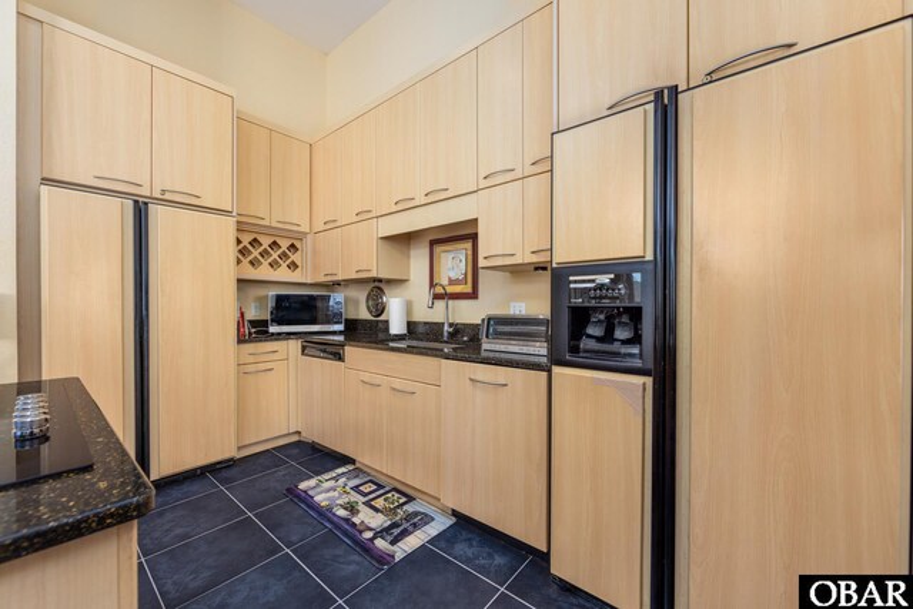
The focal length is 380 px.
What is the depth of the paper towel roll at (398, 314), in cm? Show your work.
Opposite edges: (397, 297), (397, 335)
Real size ~ 28.6 cm
Size in pixels = 335 - 297 = 38 px
Depth = focal length * real size / size in pixels = 380 * 28.6 / 38 = 286.0 cm
